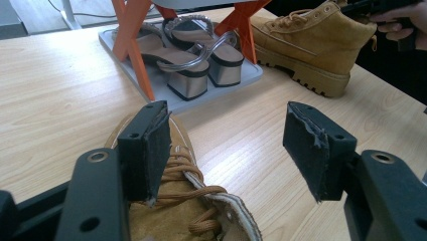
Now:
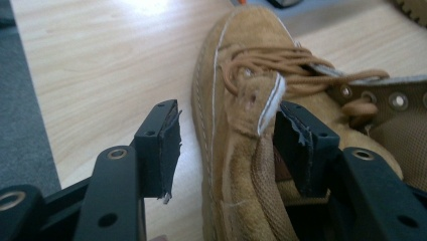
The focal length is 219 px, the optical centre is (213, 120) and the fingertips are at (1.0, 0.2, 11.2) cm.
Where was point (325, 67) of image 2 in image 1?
[191, 174]
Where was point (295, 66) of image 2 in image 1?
[173, 173]
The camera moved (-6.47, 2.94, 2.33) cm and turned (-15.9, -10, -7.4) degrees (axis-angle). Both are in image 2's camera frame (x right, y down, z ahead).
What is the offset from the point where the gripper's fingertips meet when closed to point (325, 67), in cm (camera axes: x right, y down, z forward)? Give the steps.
In image 1: (191, 174)
Lens distortion: small
Without the rotation = (191, 174) rotated by (15.9, 10, 7.4) degrees = (227, 111)
Shift in x = 227 − 325 = -98 px
Pixels from centre = 227 − 213 = 14 px
Depth = (focal length × move right − pixels from centre × move ahead) / shift = (219 × (-6.47) − 14 × 2.33) / (-98) = (-1416.93 − 32.62) / (-98) = -1449.55 / (-98) = 14.8 cm
Right of the camera = (x − centre x) × depth / focal length = (325 − 213) × 14.8 / 219 = 7.6 cm
Down from the camera = (y − centre y) × depth / focal length = (67 − 120) × 14.8 / 219 = -3.6 cm
Offset = (right, down, depth) − fingertips = (7.6, -3.6, 14.8) − (1.0, 0.2, 11.2) = (6.6, -3.8, 3.6) cm
If I closed now, would that point be between the fingertips? no
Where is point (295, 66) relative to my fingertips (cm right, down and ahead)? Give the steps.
In image 1: (173, 173)
Lens distortion: small
Without the rotation = (173, 173) rotated by (15.9, 10, 7.4) degrees = (210, 108)
Shift in x = 210 − 295 = -85 px
Pixels from centre = 210 − 213 = -3 px
Depth = (focal length × move right − pixels from centre × move ahead) / shift = (219 × (-6.47) − (-3) × 2.33) / (-85) = (-1416.93 − (-6.99)) / (-85) = -1409.94 / (-85) = 16.6 cm
Right of the camera = (x − centre x) × depth / focal length = (295 − 213) × 16.6 / 219 = 6.2 cm
Down from the camera = (y − centre y) × depth / focal length = (66 − 120) × 16.6 / 219 = -4.1 cm
Offset = (right, down, depth) − fingertips = (6.2, -4.1, 16.6) − (1.0, 0.2, 11.2) = (5.2, -4.3, 5.4) cm
If I closed now, would that point be between the fingertips? no
